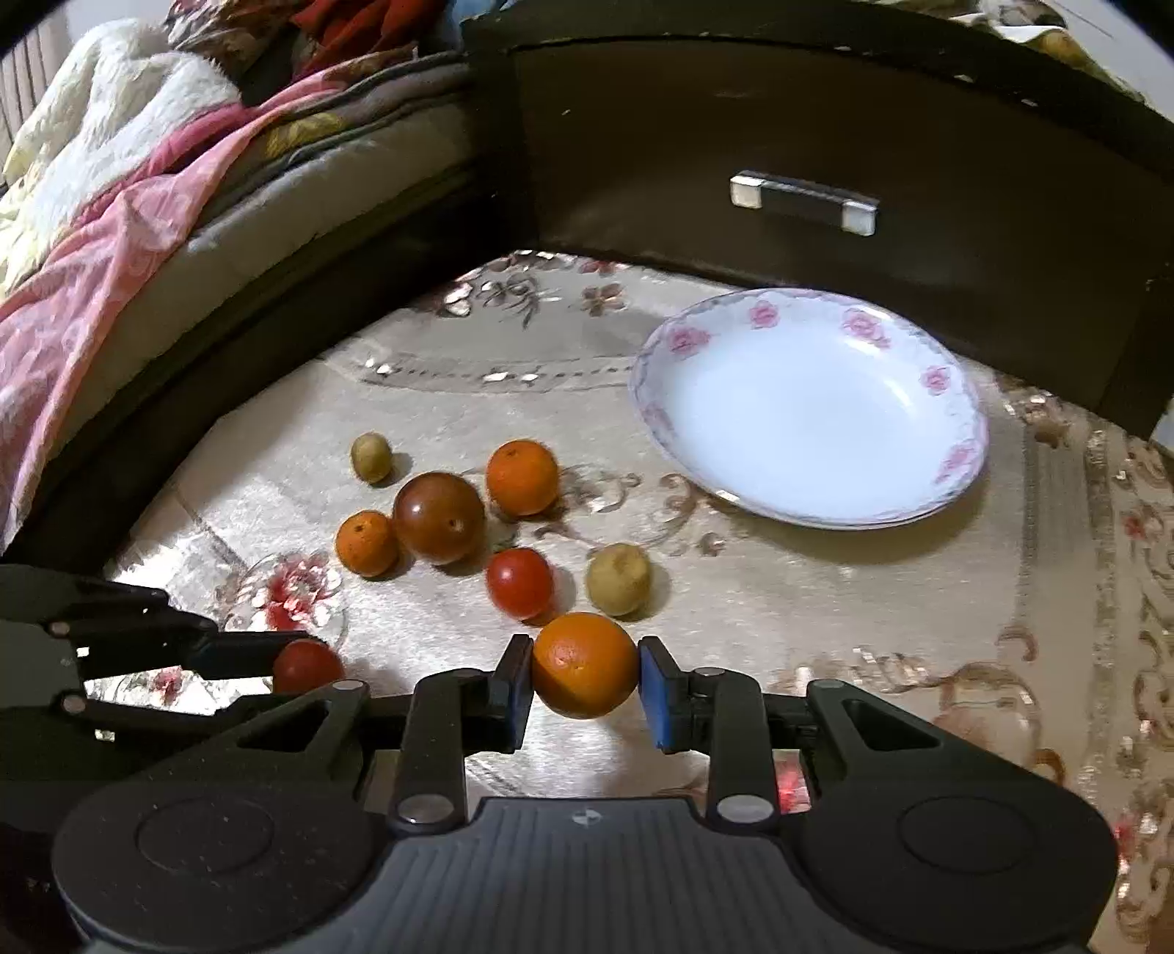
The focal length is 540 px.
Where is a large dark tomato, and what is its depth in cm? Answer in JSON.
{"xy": [438, 511], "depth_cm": 22.3}
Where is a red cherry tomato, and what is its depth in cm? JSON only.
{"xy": [519, 577], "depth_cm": 21.1}
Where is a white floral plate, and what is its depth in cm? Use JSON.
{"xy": [813, 409], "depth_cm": 26.7}
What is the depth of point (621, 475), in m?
0.266
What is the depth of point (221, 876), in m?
0.037
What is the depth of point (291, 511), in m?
0.274
